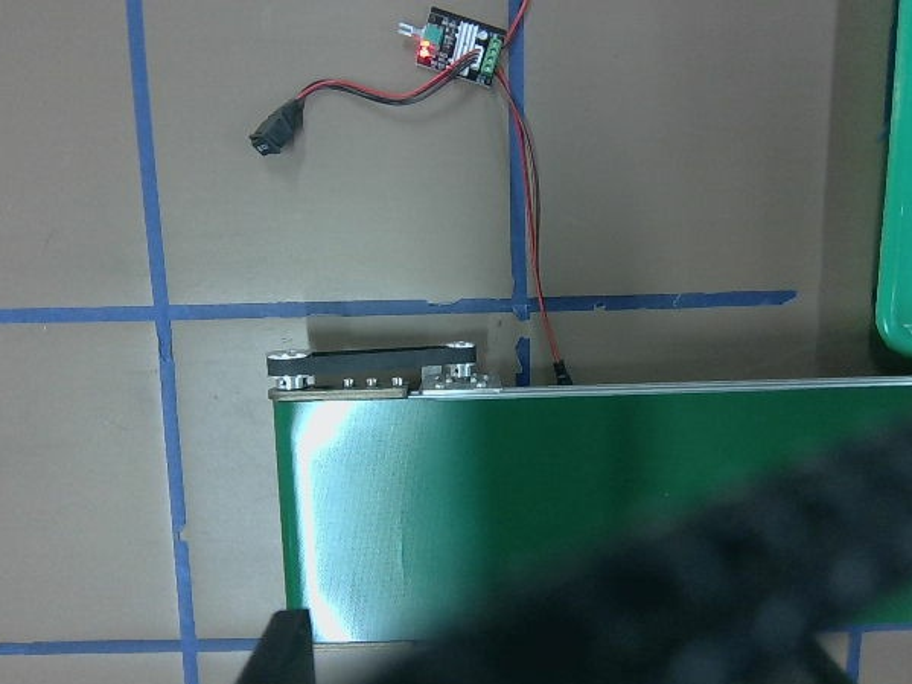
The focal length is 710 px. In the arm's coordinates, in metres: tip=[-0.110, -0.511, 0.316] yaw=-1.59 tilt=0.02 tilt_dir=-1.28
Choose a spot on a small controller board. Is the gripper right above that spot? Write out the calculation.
Small controller board: pixel (451, 34)
Where the gripper would land: (482, 420)
Error right in the picture ≈ -0.013 m
Error up in the picture ≈ 0.236 m
Picture right, in the arm's axes = (cos(yaw), sin(yaw)) = (cos(-1.59), sin(-1.59)) = (-0.019, -1.000)
Picture up, in the arm's axes = (-sin(yaw), cos(yaw)) = (1.000, -0.019)
Move = error right * picture right + error up * picture up = -0.013 * (-0.019, -1.000) + 0.236 * (1.000, -0.019) = (0.236, 0.009) m
Goal = tip + move = (-0.110, -0.511) + (0.236, 0.009) = (0.126, -0.502) m
Distance to move = sqrt(0.236^2 + 0.009^2) = 0.236 m
Lined up (within 0.02 m)? 0.236 >= 0.02, so no
